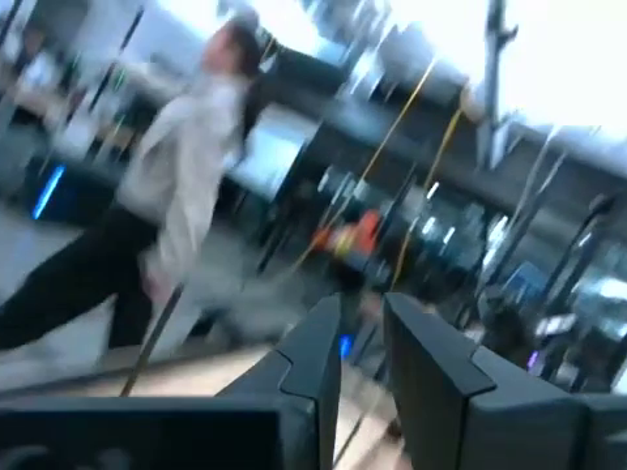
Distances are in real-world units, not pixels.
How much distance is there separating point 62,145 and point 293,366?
12.403 ft

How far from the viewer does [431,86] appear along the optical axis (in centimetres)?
345.1

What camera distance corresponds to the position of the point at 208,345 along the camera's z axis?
0.72 m

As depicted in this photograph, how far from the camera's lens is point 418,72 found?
3.33 m

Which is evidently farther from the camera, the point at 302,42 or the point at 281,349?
the point at 302,42

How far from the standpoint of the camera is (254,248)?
12.497 feet

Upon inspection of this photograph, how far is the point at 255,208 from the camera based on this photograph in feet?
12.52

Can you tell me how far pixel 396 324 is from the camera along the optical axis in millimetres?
88

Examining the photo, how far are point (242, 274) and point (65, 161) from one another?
166.2 cm

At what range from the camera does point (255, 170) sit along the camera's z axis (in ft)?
12.47

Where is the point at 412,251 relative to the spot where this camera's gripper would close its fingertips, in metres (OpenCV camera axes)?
(0.794, 0.114, 3.336)

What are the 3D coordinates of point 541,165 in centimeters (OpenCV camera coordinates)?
(172.9, -53.0, 316.4)

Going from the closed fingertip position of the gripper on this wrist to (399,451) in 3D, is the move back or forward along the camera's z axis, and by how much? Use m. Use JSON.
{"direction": "forward", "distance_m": 0.620}

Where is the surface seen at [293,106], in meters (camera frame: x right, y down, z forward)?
(-0.172, -1.102, 3.639)

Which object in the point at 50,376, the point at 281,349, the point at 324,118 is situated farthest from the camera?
the point at 324,118

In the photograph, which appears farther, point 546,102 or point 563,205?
point 563,205

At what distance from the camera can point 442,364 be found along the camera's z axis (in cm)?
6.7

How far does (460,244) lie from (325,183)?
4.037ft

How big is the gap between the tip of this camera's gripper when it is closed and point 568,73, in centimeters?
310.5

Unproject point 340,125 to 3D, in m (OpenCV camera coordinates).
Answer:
(0.234, -0.946, 3.679)

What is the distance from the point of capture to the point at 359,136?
3.63 meters

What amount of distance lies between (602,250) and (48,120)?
4.19 metres

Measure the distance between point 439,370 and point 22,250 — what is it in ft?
10.56

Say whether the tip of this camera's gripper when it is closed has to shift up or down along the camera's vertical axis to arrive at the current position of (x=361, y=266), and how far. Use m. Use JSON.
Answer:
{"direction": "down", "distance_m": 0.249}

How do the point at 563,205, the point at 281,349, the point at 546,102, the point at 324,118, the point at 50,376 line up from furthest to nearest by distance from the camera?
the point at 324,118
the point at 563,205
the point at 546,102
the point at 50,376
the point at 281,349

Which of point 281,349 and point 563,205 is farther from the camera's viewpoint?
point 563,205

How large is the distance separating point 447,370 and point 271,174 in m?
3.76
